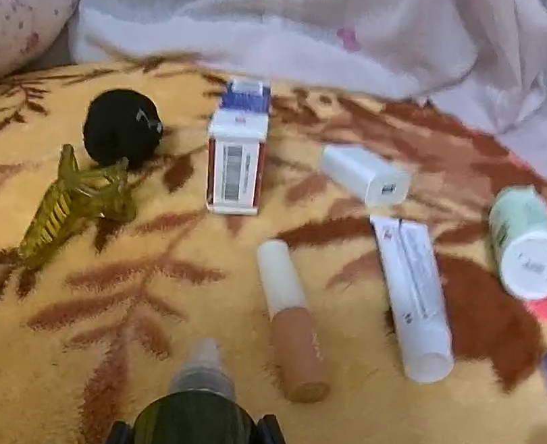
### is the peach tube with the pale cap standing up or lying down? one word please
lying

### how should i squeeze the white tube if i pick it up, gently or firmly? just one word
gently

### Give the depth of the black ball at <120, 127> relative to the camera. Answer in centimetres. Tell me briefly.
About 25.7 centimetres.

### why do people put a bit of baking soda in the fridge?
it helps soak up bad smells from the food.

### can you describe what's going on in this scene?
a bunch of small items are spread out on a fuzzy yellow-orange blanket with a brown leafy pattern. there's a black round thing, a see-through olive-coloured clip, a small box with a barcode, a white block-shaped item, a couple of tubes and a pale green container. white fabric is bunched up behind them.

